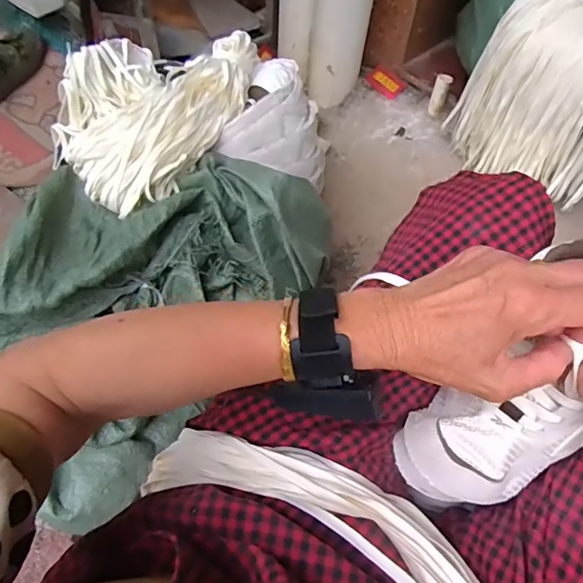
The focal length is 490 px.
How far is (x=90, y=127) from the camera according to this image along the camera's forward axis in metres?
0.712

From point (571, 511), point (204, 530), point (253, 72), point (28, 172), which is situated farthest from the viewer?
point (28, 172)

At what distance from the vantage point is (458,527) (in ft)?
1.239

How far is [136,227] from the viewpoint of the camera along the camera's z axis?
2.058 feet

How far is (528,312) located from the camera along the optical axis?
0.255 meters

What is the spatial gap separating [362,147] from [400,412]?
77.3 centimetres

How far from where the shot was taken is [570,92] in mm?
753

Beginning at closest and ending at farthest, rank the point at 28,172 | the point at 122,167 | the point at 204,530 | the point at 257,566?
the point at 257,566 < the point at 204,530 < the point at 122,167 < the point at 28,172

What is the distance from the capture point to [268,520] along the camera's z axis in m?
0.293

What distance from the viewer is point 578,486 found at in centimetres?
33.6

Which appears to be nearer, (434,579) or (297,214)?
(434,579)

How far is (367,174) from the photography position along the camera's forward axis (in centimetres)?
103.1

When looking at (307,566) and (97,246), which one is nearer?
(307,566)

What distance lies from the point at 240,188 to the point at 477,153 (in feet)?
1.618

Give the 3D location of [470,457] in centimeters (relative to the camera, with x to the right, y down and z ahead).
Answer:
(12.9, 11.9, 34.7)

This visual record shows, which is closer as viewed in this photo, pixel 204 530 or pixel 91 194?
pixel 204 530

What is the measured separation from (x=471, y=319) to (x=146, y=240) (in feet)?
1.527

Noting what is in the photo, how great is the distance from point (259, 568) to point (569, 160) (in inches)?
32.73

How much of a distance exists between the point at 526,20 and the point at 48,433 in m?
0.872

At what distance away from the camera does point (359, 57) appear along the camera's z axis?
3.475 ft

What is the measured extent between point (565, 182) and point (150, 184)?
696mm

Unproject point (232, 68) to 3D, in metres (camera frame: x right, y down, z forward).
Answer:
(-0.094, -0.355, 0.795)

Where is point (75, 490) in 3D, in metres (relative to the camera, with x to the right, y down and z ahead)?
(-0.275, 0.253, 0.619)
